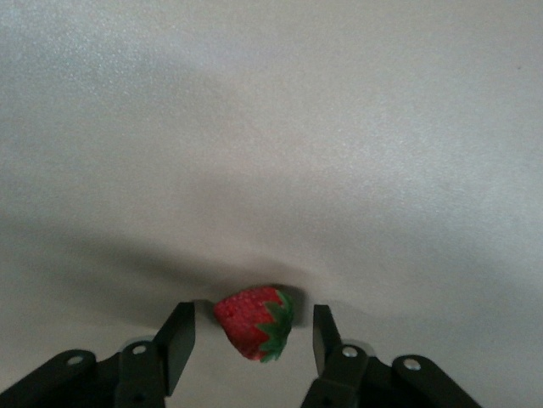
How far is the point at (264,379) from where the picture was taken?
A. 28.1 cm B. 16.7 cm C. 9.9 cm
B
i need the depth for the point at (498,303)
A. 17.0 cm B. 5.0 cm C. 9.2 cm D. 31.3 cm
A
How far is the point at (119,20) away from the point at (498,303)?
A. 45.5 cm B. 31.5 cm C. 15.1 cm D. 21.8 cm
D
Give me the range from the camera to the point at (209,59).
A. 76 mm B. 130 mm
B
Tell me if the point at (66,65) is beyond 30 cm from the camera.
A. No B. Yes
A
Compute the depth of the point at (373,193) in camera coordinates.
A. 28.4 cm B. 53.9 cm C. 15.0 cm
C
